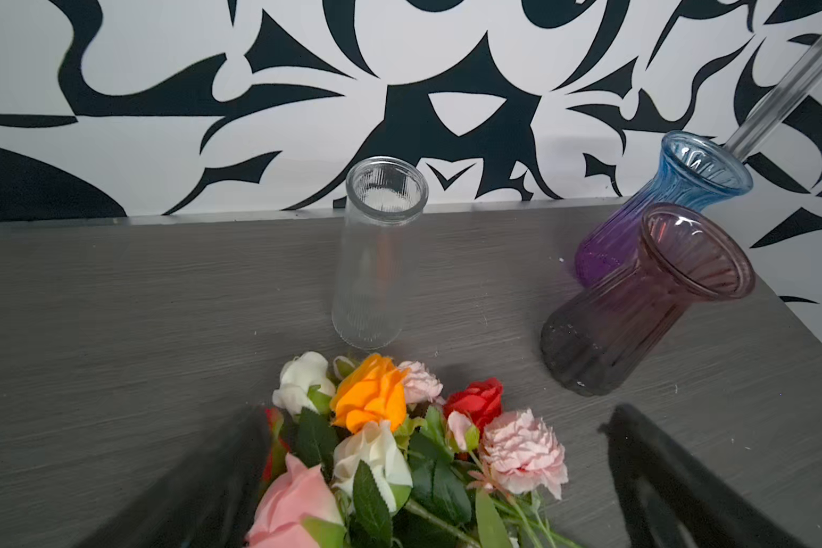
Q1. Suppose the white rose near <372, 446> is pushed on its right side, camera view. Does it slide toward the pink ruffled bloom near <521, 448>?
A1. no

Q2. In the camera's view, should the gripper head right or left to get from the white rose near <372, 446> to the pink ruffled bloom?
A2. right

